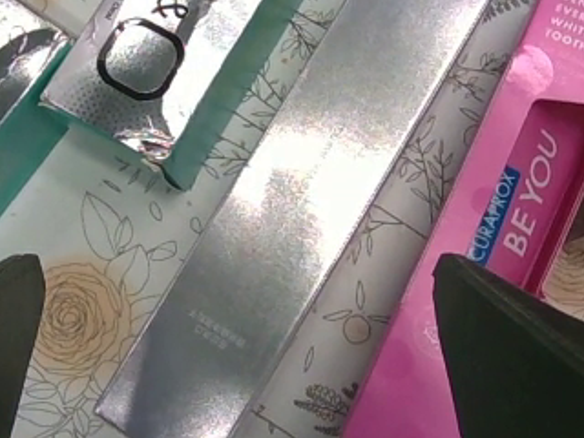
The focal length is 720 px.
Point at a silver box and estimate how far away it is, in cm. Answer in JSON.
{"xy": [207, 354], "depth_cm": 19.8}
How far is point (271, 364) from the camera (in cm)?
19.6
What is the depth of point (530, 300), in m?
0.11
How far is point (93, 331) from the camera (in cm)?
24.7
